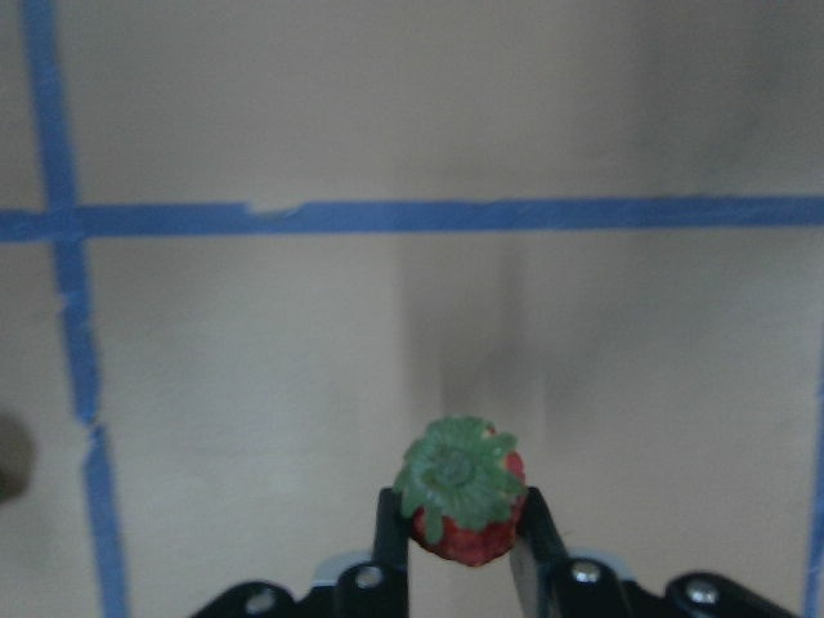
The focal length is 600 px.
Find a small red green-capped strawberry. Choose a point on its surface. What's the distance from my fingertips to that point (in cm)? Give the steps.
Where the fingertips would meet: pixel (459, 526), depth ≈ 16.0 cm
Small red green-capped strawberry: pixel (458, 483), depth ≈ 14.0 cm
Forward = object depth - fingertip depth = 14.0 - 16.0 = -2.0 cm
Right of the fingertips ≈ -0.2 cm
Down from the fingertips ≈ -1.7 cm
Straight-line distance = √(forward² + right² + down²) = √((-2.0)² + (-0.2)² + (-1.7)²) = 2.6 cm
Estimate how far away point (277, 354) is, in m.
0.19
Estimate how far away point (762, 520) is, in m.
0.21
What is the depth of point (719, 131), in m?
0.18
